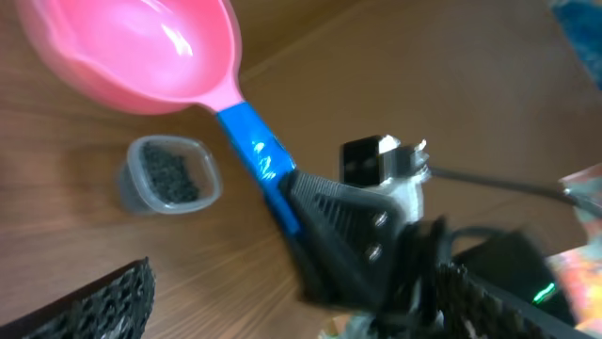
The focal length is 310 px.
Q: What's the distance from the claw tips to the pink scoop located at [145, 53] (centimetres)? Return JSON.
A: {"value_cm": 11.9}
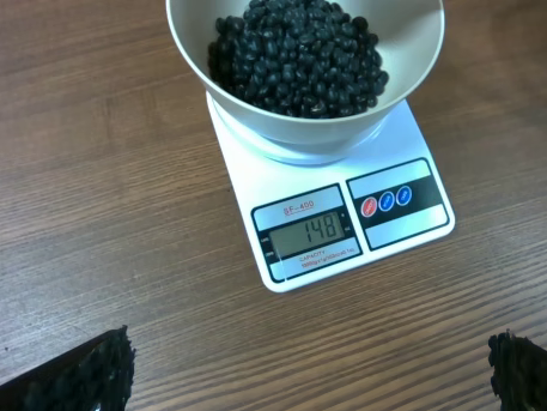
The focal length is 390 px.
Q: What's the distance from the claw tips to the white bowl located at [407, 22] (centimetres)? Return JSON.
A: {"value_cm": 25.7}
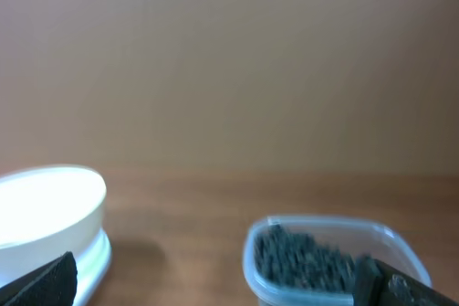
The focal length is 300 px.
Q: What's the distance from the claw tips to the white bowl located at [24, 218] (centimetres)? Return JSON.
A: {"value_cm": 39.0}
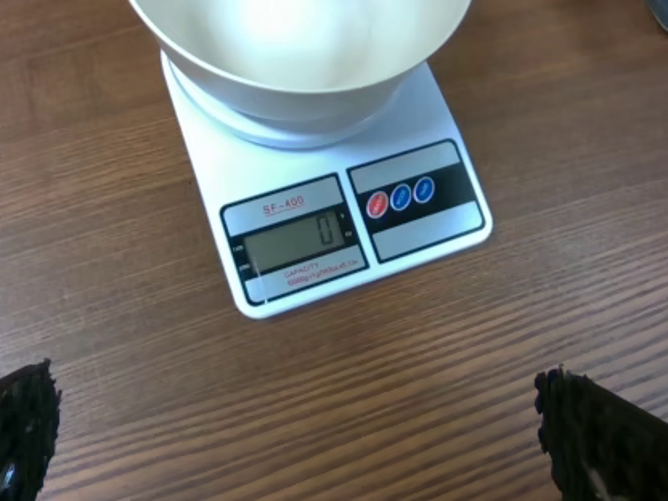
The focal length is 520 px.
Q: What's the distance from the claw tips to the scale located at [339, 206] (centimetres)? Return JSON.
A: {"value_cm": 19.5}
